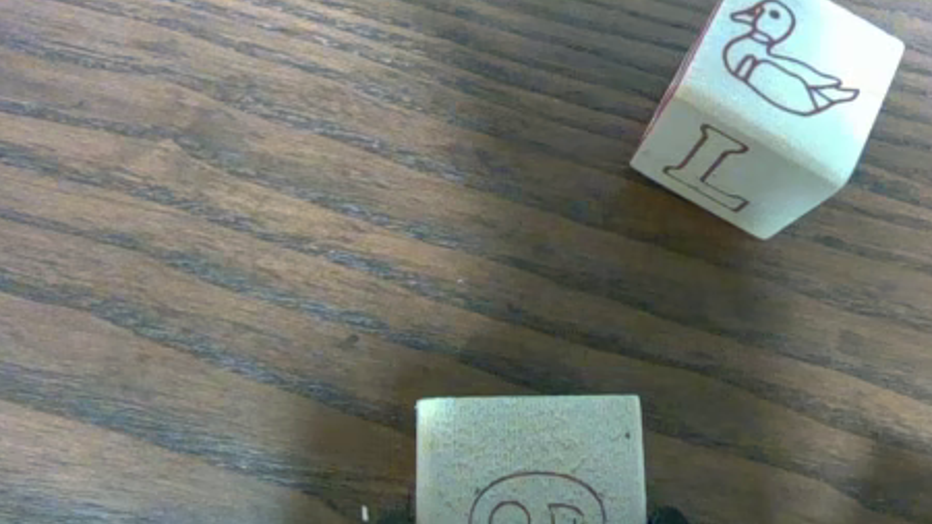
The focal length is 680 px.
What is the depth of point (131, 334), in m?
0.113
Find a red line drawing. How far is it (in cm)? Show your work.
Position in the image: (785, 81)
Endpoints: (737, 13), (819, 112)
Size in the image = sqrt((819 - 737)**2 + (112 - 13)**2) = 129 px
Physical size ~ 2.0 cm
Depth = focal length * physical size / size in the image = 680 * 2.0 / 129 = 10.5 cm
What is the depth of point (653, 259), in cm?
12.7
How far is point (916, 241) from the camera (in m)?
0.136
